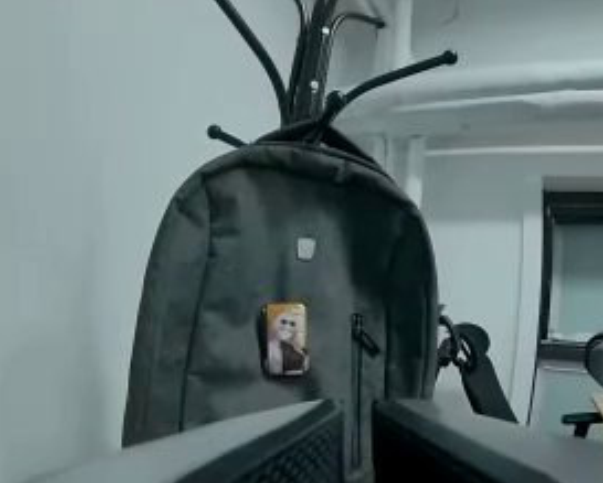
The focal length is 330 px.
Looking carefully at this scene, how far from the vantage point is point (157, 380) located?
27.1 cm

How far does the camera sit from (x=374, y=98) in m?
1.410

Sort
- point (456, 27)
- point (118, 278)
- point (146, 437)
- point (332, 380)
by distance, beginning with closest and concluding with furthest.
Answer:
point (146, 437) < point (332, 380) < point (118, 278) < point (456, 27)

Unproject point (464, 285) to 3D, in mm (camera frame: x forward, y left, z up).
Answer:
(1524, -811, -226)

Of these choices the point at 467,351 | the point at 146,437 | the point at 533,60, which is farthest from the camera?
the point at 533,60

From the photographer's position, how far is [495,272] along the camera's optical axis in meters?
1.459

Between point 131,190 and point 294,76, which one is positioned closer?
point 294,76

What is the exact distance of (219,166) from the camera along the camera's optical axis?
0.308 m

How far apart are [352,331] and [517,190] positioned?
1.551 metres

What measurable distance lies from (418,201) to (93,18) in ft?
4.907

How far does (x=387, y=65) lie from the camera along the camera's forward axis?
1.463m

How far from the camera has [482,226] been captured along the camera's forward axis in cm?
151.9

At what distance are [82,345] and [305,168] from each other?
833 millimetres

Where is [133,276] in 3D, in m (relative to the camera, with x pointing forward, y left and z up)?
(0.949, 0.491, -0.101)

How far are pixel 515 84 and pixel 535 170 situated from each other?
581mm

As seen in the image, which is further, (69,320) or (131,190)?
(131,190)

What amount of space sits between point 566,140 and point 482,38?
0.714 metres

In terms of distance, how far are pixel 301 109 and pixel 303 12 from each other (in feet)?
0.592

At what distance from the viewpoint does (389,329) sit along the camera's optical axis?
1.139 feet

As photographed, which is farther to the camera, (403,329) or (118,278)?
(118,278)

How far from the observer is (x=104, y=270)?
87.8cm

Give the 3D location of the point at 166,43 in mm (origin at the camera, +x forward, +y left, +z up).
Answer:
(979, 454, 634)

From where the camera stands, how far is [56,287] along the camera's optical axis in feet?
2.525
